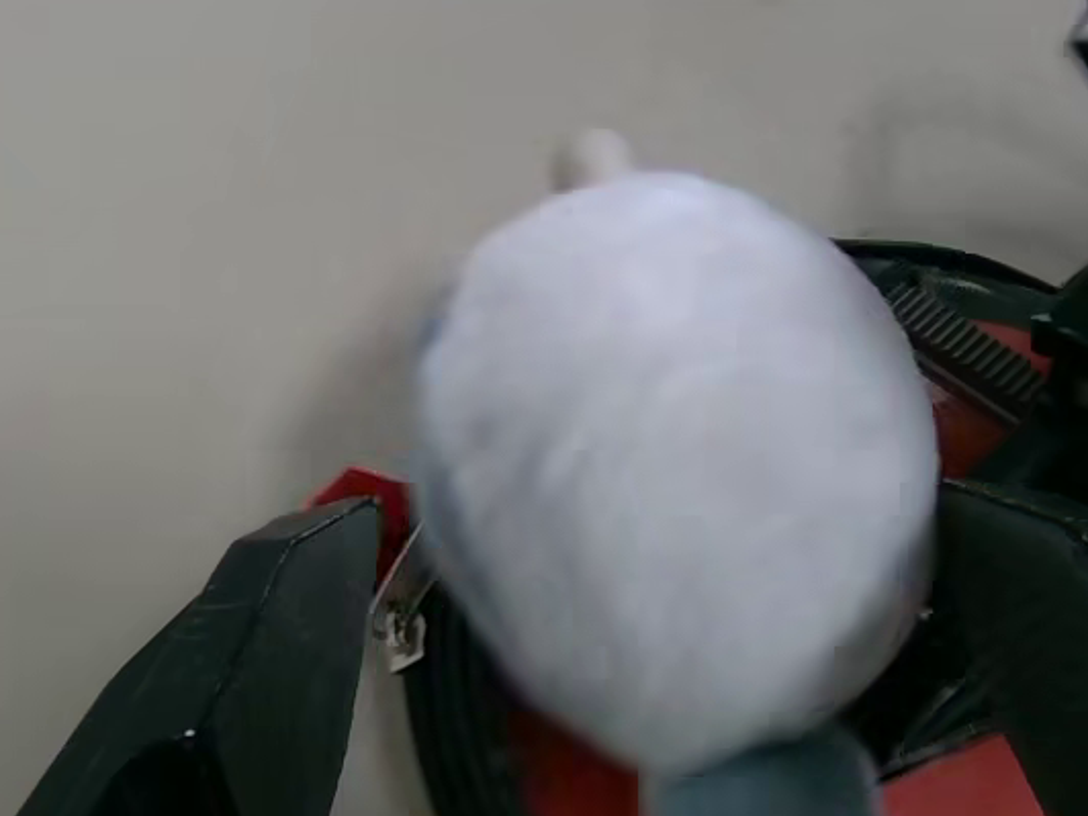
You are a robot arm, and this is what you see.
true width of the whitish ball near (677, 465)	61 mm
